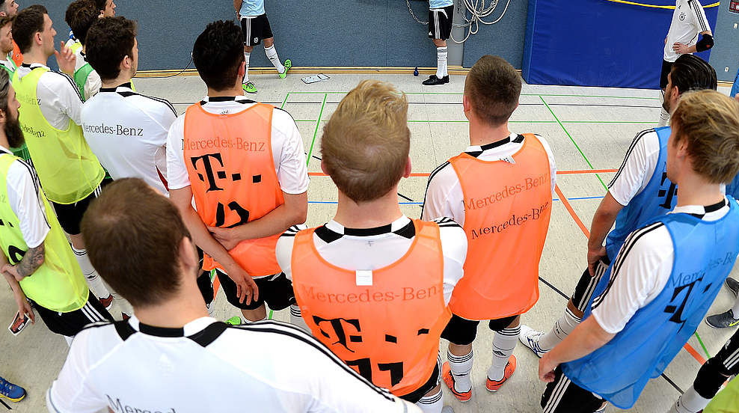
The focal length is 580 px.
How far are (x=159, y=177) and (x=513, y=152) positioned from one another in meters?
2.06

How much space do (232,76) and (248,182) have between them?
46cm

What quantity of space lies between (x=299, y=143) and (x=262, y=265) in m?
0.61

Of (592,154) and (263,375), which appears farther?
(592,154)

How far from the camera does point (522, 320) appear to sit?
3668 millimetres

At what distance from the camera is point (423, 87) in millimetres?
7765

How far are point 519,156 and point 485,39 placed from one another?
6.34 m

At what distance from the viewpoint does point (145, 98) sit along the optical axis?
9.92 feet

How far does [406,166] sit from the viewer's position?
1766 millimetres

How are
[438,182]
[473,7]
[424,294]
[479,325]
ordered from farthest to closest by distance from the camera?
[473,7] → [479,325] → [438,182] → [424,294]

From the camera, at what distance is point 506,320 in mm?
2764

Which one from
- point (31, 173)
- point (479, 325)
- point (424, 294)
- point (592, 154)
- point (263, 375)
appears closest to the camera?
point (263, 375)

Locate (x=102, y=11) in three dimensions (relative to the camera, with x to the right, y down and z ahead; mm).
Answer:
(-2088, -1539, 4683)

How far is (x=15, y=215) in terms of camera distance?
2690 millimetres

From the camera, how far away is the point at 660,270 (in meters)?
1.76

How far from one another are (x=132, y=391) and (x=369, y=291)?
2.11 ft

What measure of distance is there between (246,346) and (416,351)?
727mm

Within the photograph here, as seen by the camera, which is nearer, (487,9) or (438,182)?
(438,182)

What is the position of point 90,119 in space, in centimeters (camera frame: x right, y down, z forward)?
(-142, -45, 310)

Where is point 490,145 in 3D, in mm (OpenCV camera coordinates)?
(490, -247, 2283)

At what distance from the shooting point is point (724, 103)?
177 cm

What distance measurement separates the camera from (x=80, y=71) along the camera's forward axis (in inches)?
159

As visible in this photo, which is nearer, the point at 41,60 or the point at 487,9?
the point at 41,60
